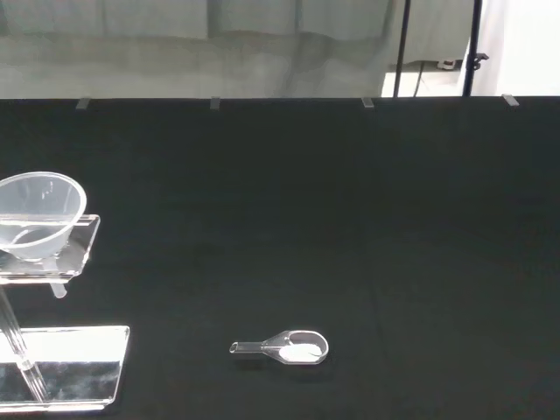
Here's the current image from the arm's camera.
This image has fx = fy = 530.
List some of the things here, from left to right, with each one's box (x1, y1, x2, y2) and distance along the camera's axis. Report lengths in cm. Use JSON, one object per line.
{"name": "clear plastic bowl", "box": [0, 172, 87, 261], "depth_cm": 47.0}
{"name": "clear acrylic stand", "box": [0, 215, 130, 413], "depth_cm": 56.7}
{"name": "gray curtain", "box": [0, 0, 396, 97], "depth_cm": 127.4}
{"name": "clear plastic scoop", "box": [229, 330, 329, 365], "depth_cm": 59.0}

